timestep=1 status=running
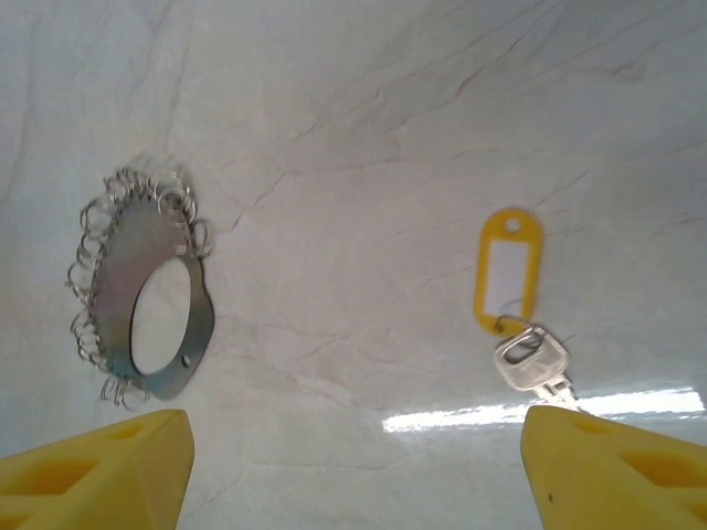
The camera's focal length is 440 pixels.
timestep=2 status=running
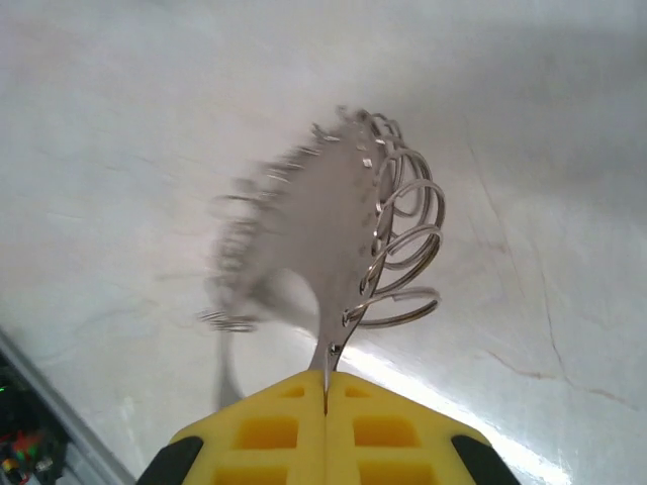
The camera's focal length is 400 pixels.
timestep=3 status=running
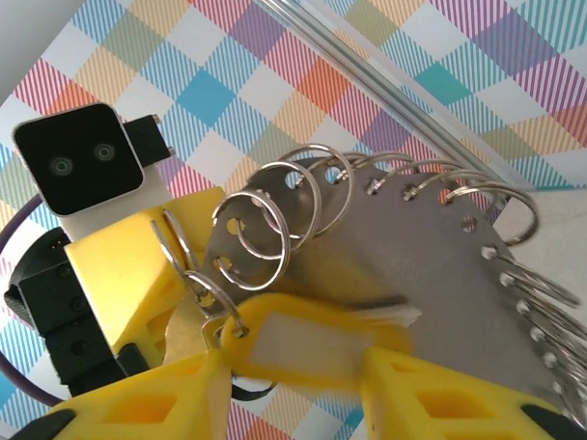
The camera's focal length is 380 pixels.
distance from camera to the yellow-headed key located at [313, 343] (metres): 0.086
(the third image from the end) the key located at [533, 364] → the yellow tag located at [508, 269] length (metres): 0.038
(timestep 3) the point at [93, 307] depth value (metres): 0.103
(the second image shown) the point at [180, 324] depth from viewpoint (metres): 0.275
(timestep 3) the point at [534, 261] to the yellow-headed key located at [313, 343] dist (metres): 0.711
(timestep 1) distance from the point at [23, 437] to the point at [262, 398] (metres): 0.415
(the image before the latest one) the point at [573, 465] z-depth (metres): 0.158
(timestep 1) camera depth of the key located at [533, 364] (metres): 0.166
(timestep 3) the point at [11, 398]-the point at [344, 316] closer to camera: point at [344, 316]
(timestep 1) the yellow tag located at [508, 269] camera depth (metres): 0.164
